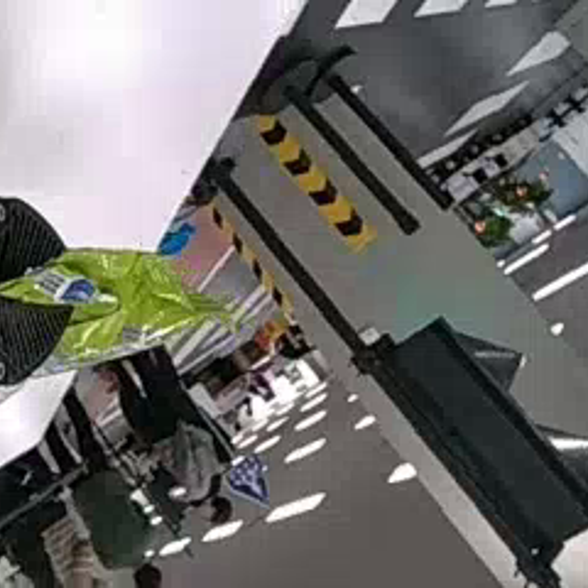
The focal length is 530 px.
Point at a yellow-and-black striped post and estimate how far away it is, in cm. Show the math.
Position in the image: (358, 233)
Endpoints: (258, 118), (367, 244)
Apparent size = √((367 - 258)² + (244 - 118)²) = 167 px
Real size ≈ 79.3 cm
Depth = focal length × real size / apparent size = 530 × 79.3 / 167 = 251.7 cm
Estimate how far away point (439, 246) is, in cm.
270.7
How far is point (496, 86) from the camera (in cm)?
600.4
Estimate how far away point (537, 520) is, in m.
1.547
